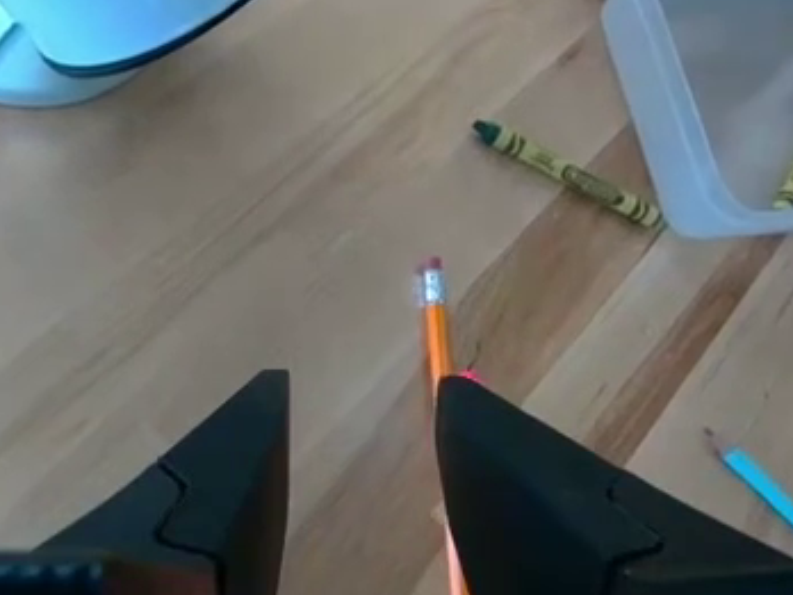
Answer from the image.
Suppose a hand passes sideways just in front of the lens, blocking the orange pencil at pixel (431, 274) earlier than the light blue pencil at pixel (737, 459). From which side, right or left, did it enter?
Left
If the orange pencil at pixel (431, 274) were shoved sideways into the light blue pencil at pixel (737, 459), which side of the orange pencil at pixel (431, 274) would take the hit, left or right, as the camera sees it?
Right
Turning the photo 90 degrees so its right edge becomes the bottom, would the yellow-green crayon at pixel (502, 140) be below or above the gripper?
Below
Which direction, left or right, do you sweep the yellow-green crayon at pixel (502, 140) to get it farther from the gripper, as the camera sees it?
Right
